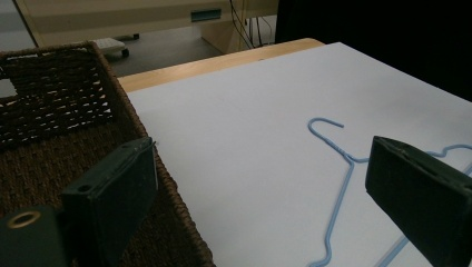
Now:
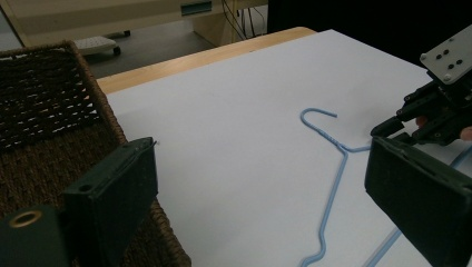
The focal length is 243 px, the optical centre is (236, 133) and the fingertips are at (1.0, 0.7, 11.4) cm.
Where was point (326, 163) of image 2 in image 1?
[332, 172]
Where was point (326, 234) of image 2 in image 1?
[333, 239]
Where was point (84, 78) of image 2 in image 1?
[103, 77]
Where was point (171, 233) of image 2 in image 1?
[194, 226]
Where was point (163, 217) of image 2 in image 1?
[186, 211]
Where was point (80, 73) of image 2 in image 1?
[100, 73]
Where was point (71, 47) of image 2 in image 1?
[94, 47]
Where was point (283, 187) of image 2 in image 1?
[290, 193]
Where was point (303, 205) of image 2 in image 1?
[310, 211]
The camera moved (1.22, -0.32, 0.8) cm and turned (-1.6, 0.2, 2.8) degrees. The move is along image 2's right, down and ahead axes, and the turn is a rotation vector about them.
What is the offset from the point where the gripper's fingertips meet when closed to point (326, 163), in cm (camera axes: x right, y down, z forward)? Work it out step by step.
Match in image 1: (332, 172)
Lens distortion: small
Without the rotation = (332, 172) rotated by (1.6, -0.2, -2.8) degrees = (332, 160)
Shift in x = 332 - 326 = 6 px, too small to triangulate
Depth by eye ≈ 31.6 cm
Right of the camera = (x - centre x) · depth / focal length = (326 - 236) · 31.6 / 243 = 11.7 cm
Down from the camera = (y - centre y) · depth / focal length = (163 - 133) · 31.6 / 243 = 3.9 cm
Offset = (right, down, depth) - fingertips = (11.7, 3.9, 31.6) - (1.0, 0.7, 11.4) = (10.7, 3.2, 20.2) cm
Between the fingers? no
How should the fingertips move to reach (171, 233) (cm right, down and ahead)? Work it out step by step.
Match in image 1: (194, 226)
Lens distortion: small
Without the rotation = (194, 226) rotated by (1.6, -0.2, -2.8) degrees = (198, 220)
Shift in x = 198 - 171 = 27 px
Pixels from centre = 198 - 236 = -38 px
Depth = (focal length · move right - pixels from centre · move ahead) / shift = (243 · 1.22 - (-38) · 0.8) / 27 = (296.46 - (-30.4)) / 27 = 326.86 / 27 = 12.1 cm
Right of the camera = (x - centre x) · depth / focal length = (171 - 236) · 12.1 / 243 = -3.2 cm
Down from the camera = (y - centre y) · depth / focal length = (233 - 133) · 12.1 / 243 = 5.0 cm
Offset = (right, down, depth) - fingertips = (-3.2, 5.0, 12.1) - (1.0, 0.7, 11.4) = (-4.2, 4.3, 0.7) cm
Between the fingers? no
